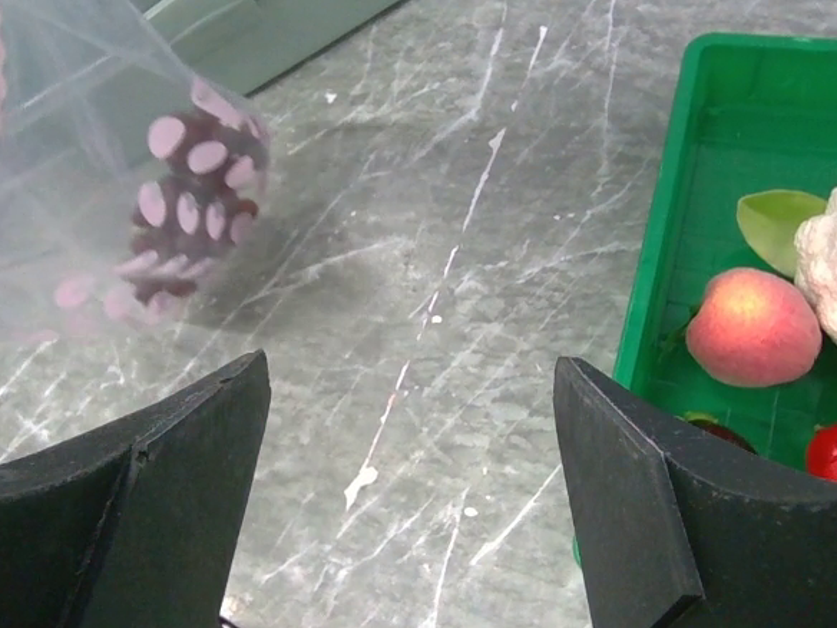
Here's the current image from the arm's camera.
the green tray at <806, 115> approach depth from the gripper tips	0.313 metres
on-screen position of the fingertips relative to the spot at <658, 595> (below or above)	above
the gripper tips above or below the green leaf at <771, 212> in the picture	below
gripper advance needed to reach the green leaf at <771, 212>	0.222 metres
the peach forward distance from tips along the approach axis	0.127 metres
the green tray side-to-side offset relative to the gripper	0.278 metres right
